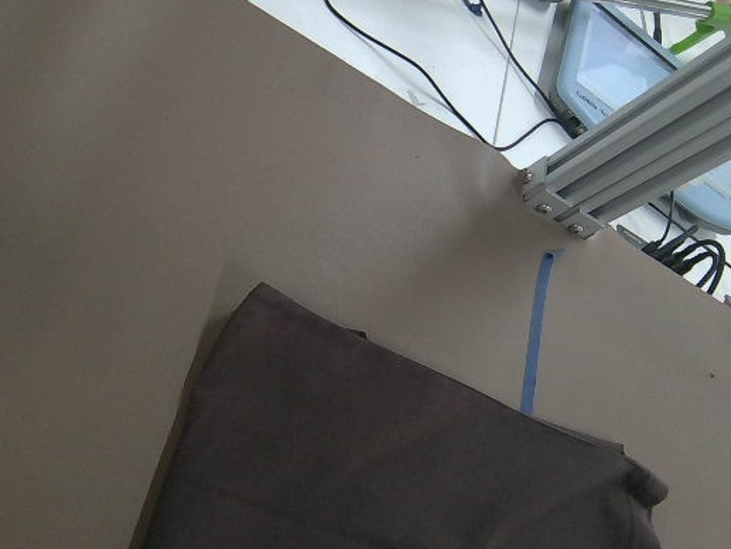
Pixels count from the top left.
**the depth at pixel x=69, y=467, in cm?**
28.3 centimetres or so.

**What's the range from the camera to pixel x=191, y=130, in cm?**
About 37.6 centimetres from the camera.

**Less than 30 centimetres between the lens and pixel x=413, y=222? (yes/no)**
no

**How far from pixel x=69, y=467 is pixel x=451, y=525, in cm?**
Around 20.7 centimetres.

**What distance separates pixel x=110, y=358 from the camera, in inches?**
Pixel x=110, y=358 sits about 12.1 inches away.

